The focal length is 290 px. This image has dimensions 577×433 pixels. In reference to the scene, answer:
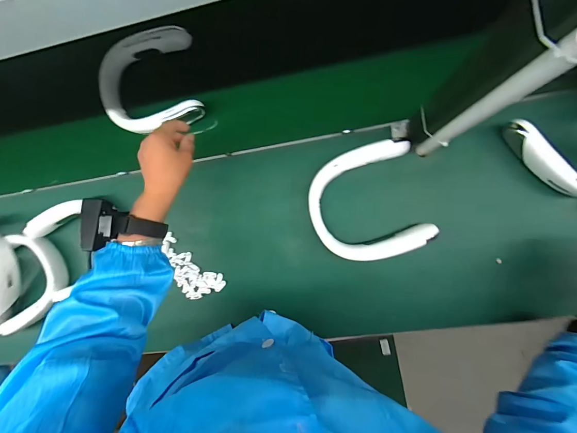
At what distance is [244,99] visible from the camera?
2.185 ft

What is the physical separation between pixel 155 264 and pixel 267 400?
0.224 m

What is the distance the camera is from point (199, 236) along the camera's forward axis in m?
0.652

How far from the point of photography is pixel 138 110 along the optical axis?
63.6 centimetres

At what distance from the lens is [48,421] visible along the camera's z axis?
0.216 m

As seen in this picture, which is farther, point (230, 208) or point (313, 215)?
point (230, 208)

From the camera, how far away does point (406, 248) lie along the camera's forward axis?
0.521 metres

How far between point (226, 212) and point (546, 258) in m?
0.654

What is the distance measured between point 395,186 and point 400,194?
19mm

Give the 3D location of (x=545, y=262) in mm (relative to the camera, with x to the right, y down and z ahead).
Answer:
(494, 89, 558)

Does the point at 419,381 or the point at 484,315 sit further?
the point at 419,381

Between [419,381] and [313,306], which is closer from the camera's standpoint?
[313,306]

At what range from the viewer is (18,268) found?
2.142ft

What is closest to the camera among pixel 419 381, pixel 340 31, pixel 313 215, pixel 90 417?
pixel 90 417

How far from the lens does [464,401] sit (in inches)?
27.98

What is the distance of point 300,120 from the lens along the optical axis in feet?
2.292

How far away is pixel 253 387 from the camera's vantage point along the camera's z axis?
29.3 centimetres

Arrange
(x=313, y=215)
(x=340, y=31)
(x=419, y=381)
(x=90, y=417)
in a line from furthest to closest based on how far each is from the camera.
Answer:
(x=419, y=381) → (x=340, y=31) → (x=313, y=215) → (x=90, y=417)

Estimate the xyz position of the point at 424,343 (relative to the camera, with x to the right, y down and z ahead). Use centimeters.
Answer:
(37.2, 34.6, 79.2)

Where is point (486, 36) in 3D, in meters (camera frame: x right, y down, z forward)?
(0.175, -0.159, 0.257)

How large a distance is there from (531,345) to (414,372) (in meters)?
0.317

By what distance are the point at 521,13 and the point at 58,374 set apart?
1.590 feet

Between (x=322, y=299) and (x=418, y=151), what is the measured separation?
0.373m
